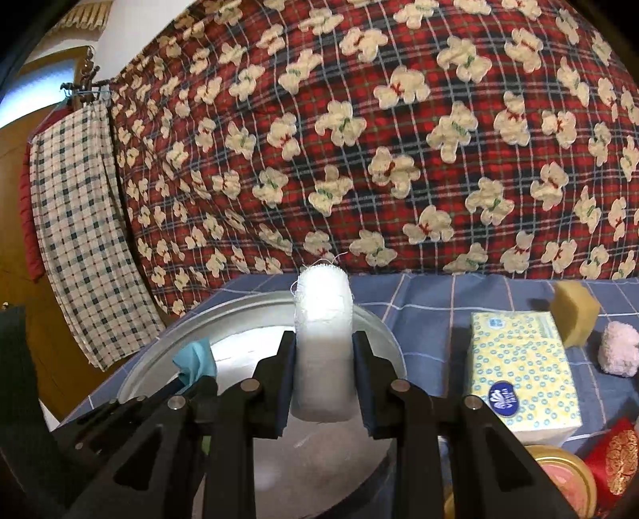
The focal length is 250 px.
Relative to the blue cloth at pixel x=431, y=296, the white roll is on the left in the image.
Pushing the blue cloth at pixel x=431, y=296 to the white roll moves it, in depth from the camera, closer
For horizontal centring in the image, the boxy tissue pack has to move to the left.
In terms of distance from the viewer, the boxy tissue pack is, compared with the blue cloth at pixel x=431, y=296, closer.
